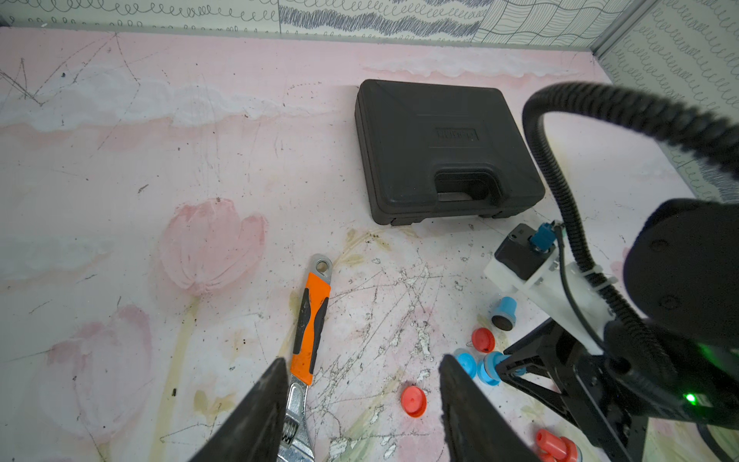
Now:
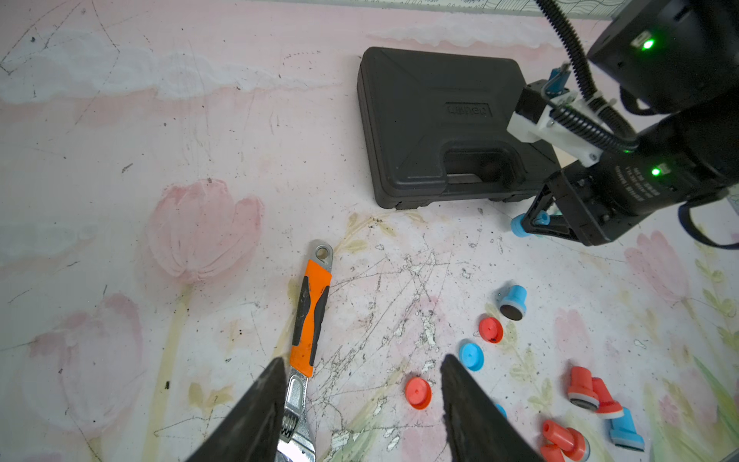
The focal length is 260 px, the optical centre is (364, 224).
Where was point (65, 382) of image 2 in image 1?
[78, 389]
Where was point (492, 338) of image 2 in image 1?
[484, 348]
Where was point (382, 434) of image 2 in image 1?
[379, 442]
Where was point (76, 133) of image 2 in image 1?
[98, 157]
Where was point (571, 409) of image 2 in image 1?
[564, 418]
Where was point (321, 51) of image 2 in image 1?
[322, 82]
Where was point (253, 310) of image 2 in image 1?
[257, 320]
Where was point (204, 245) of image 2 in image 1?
[212, 259]
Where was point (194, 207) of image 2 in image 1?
[203, 224]
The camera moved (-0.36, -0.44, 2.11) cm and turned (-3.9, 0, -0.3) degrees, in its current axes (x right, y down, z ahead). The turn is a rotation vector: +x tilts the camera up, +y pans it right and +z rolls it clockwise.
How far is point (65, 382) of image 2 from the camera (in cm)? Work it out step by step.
Match in image 1: (78, 389)
Lens distortion: small, but non-square pixels can throw off triangulation
Depth ~ 21.5 cm
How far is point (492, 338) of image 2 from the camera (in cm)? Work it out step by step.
Match in image 1: (484, 348)
Lens distortion: small, but non-square pixels can throw off triangulation
Depth ~ 29.9 cm
